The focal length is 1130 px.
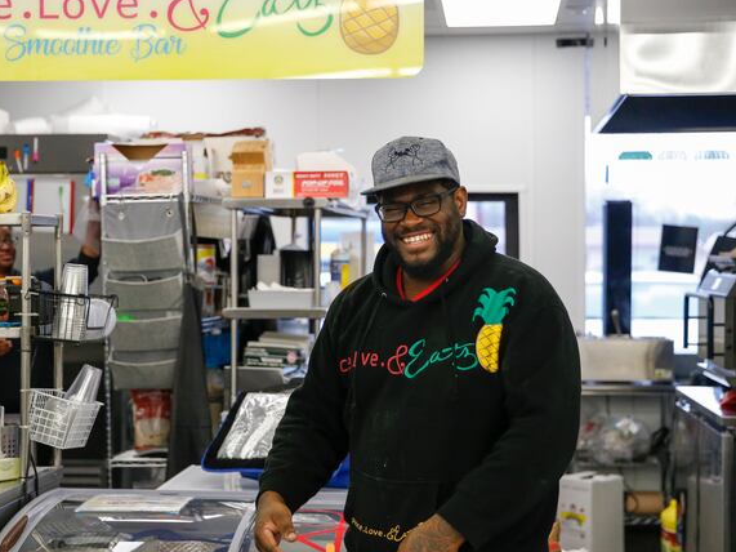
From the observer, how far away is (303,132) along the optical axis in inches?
342

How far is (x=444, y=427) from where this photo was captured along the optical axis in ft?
7.96

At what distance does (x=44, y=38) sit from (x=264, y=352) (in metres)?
2.56

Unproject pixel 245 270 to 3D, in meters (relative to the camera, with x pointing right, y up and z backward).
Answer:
(-0.66, 0.03, -6.10)

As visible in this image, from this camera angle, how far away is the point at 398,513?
244 cm

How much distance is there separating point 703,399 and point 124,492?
3.21m

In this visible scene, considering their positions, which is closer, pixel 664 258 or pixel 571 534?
pixel 571 534

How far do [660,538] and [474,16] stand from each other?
12.2 feet

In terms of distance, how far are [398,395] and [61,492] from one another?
1.61m

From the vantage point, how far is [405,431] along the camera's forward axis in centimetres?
245

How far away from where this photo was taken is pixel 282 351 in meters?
5.78

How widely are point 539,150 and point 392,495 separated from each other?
253 inches

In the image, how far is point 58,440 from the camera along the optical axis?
3.49 metres

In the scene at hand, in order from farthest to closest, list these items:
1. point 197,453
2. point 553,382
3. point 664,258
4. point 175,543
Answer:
point 664,258
point 197,453
point 175,543
point 553,382

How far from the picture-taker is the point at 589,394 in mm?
7299

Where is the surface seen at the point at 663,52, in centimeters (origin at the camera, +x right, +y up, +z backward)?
(118, 89, -450)

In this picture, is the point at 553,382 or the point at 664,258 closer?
the point at 553,382

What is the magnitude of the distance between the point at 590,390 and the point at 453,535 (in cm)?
514

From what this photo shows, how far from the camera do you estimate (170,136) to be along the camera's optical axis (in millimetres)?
6421

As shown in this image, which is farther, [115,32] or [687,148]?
[687,148]

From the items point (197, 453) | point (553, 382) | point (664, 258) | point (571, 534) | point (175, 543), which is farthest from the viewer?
point (664, 258)

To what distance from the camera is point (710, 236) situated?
827 centimetres

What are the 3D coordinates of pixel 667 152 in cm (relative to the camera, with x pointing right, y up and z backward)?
(198, 82, -747)
